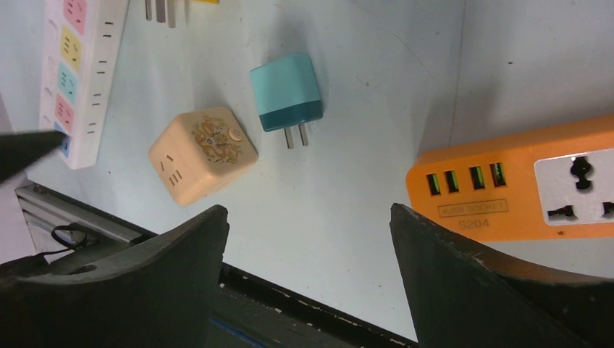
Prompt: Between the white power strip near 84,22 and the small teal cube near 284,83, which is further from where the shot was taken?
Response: white power strip

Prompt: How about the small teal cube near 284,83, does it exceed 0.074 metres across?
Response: no

